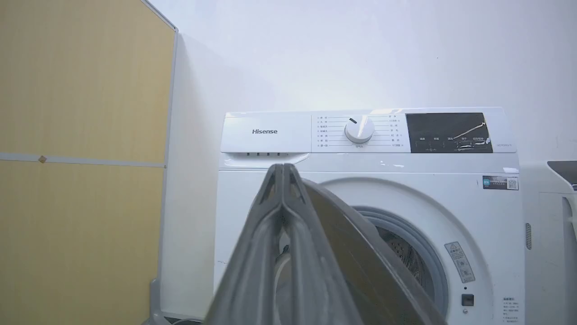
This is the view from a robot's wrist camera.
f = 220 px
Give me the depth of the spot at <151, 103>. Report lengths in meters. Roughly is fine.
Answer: 0.96 meters.
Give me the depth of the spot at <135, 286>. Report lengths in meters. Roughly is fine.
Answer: 0.90 meters.
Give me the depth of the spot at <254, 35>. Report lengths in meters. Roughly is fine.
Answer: 1.00 meters.
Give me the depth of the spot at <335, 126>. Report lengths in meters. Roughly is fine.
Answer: 0.47 meters.
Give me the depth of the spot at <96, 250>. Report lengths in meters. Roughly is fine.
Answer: 0.74 meters.
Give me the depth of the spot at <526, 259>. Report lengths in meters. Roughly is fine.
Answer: 0.38 meters.
